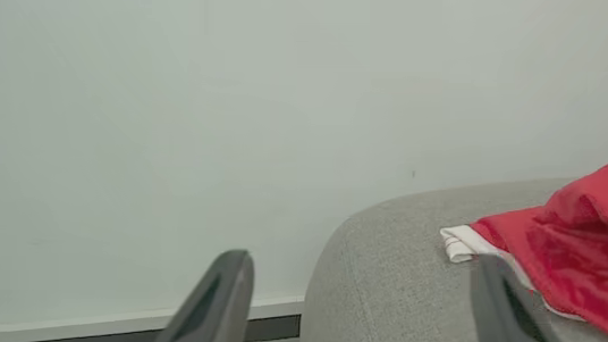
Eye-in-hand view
<question>I wonder if the surface at x=402, y=324 is further away from the camera than the surface at x=92, y=46. True or false?</question>
<answer>false</answer>
<question>Determine the distance from the surface at x=65, y=250 to the surface at x=92, y=46. Use a full sentence.</question>
<answer>The straight-line distance between the surface at x=65, y=250 and the surface at x=92, y=46 is 0.271 m.</answer>
<question>Could you estimate how far the surface at x=50, y=126 is from the camera? Use a full sentence.</question>
<answer>By my estimate, the surface at x=50, y=126 is 0.688 m from the camera.</answer>
<question>How far is the surface at x=65, y=250 from me, looking through this camera? Use a full sentence.</question>
<answer>From the lens, the surface at x=65, y=250 is about 0.752 m away.</answer>
<question>is the surface at x=177, y=223 further away than 0.41 m from cam
True or false?</question>
<answer>true</answer>
<question>Depth of the surface at x=478, y=133 from the viewer? Use a full sentence.</question>
<answer>Seen from the camera, the surface at x=478, y=133 lies at a depth of 0.723 m.</answer>
<question>So how far is the surface at x=177, y=223 from the surface at x=50, y=126? Use a full sentence.</question>
<answer>The real-world distance between the surface at x=177, y=223 and the surface at x=50, y=126 is approximately 0.184 m.</answer>
<question>What's the as-the-crow-flies distance from the surface at x=365, y=14 to the surface at x=478, y=133? Use a full sentence.</question>
<answer>Between the surface at x=365, y=14 and the surface at x=478, y=133, the distance is 0.214 m.</answer>
